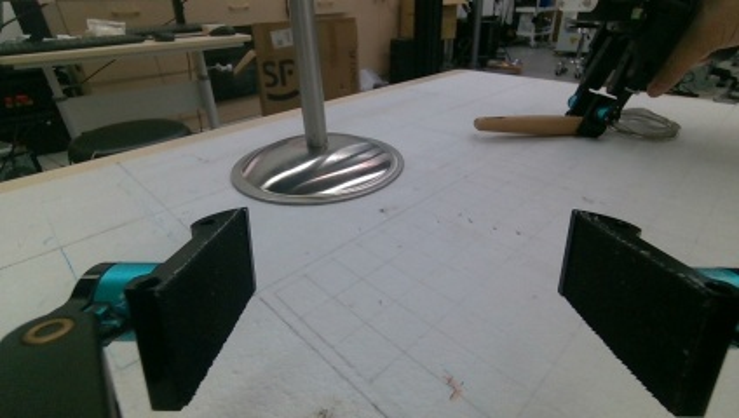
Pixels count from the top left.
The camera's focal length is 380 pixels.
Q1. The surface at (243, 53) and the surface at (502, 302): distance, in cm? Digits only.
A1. 202.5

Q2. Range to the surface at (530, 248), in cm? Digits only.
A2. 22.4

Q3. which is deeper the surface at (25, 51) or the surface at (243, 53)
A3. surface at (243, 53)

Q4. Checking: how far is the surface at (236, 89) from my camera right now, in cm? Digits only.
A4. 253.9

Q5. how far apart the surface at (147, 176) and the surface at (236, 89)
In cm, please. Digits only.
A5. 244.7

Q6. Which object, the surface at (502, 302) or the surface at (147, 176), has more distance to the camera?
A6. surface at (147, 176)

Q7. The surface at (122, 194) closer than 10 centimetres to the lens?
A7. No.

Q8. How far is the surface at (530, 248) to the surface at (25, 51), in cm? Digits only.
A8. 158.3

